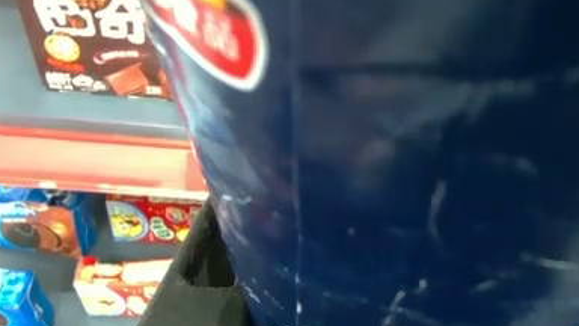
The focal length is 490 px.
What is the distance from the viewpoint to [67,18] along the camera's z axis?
1.018 ft

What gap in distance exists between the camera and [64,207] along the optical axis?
66.4cm

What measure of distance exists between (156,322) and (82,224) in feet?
2.176

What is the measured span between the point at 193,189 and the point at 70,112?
0.096 m

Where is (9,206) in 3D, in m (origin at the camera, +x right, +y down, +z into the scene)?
(-0.364, 0.056, 0.666)

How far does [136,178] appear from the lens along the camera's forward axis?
0.343m

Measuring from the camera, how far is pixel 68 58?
13.04 inches

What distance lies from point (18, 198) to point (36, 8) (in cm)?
43.2

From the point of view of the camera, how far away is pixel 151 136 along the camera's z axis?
1.101 feet

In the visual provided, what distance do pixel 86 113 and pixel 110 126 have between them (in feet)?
0.065

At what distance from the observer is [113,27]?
12.38 inches

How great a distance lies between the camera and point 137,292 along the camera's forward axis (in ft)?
2.030

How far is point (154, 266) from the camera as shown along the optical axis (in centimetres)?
62.7

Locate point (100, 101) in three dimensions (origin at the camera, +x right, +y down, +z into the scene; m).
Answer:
(-0.130, -0.042, 0.348)

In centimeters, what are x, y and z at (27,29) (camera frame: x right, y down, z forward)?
(-16.3, -8.3, 31.8)

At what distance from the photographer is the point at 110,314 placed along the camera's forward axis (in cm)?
64.8
